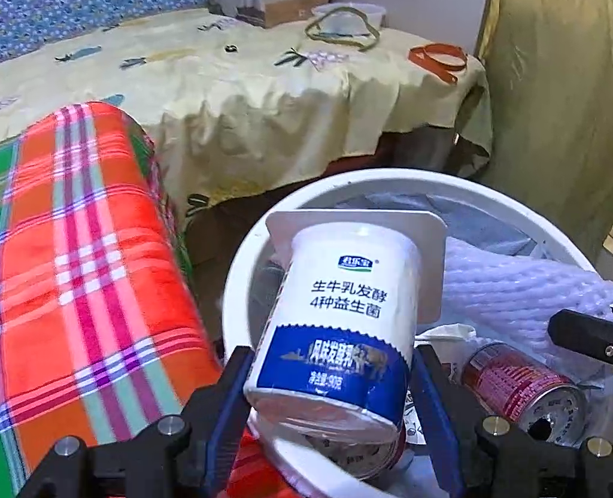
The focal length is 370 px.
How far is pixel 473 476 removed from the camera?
59 mm

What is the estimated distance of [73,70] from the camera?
28.79 inches

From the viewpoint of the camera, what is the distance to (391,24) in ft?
3.372

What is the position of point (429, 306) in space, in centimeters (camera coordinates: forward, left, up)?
(13.1, -4.6, -2.1)

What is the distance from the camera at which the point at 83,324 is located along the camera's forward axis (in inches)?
6.22

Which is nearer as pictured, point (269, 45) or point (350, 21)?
point (269, 45)

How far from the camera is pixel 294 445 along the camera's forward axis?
0.125 meters

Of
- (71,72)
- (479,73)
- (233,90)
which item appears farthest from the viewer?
(479,73)

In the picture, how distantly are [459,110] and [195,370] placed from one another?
96.6 centimetres

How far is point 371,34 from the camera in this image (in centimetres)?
90.7

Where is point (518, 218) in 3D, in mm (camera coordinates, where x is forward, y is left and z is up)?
(241, -156, 24)

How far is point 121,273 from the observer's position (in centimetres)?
18.2

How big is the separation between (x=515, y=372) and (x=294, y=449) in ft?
0.411

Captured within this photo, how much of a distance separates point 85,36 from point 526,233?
1403mm

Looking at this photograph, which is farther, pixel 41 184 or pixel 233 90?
pixel 233 90

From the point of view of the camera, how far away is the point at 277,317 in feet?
0.339

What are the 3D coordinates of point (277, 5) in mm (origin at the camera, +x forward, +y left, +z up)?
(1008, 107, 788)

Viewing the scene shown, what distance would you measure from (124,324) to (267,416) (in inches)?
3.76

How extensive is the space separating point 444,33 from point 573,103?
445mm

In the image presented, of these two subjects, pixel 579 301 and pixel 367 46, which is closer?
pixel 579 301

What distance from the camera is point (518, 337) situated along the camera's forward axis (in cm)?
15.9

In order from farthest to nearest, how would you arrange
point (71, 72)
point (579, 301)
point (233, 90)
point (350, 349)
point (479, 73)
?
point (479, 73) → point (71, 72) → point (233, 90) → point (579, 301) → point (350, 349)
